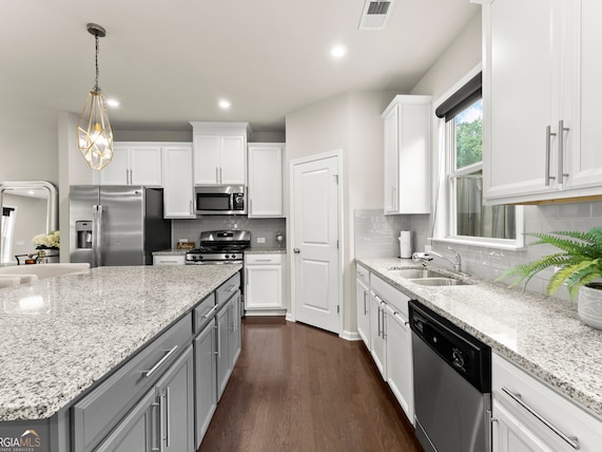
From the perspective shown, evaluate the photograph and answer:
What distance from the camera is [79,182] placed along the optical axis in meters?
4.36

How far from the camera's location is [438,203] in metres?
2.84

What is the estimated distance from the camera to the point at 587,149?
1026 millimetres

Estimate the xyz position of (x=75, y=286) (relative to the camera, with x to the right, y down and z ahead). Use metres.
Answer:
(-1.25, 0.34, 1.83)

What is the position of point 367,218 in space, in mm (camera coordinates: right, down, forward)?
(731, -86, 3496)

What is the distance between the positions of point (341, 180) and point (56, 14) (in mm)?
2641

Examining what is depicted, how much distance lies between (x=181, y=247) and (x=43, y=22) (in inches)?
121

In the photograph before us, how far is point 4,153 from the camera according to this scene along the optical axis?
5.16 metres

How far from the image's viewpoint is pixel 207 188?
4565 millimetres

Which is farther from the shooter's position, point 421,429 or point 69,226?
point 69,226

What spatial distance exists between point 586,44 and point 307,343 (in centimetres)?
307

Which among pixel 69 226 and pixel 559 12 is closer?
pixel 559 12

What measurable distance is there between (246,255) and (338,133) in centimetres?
198

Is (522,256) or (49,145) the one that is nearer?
(522,256)

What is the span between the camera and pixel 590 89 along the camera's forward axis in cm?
101

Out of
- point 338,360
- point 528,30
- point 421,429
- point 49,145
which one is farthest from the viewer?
point 49,145

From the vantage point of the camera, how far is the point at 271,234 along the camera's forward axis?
198 inches

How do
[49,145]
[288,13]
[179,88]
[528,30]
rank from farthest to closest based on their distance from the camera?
[49,145] > [179,88] > [288,13] > [528,30]

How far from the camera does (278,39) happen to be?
2561mm

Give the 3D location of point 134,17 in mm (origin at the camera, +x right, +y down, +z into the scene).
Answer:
(-1164, -1459, 2295)

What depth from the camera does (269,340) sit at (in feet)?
11.3

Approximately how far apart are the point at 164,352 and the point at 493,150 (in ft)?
5.60

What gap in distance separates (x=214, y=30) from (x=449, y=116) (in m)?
1.99
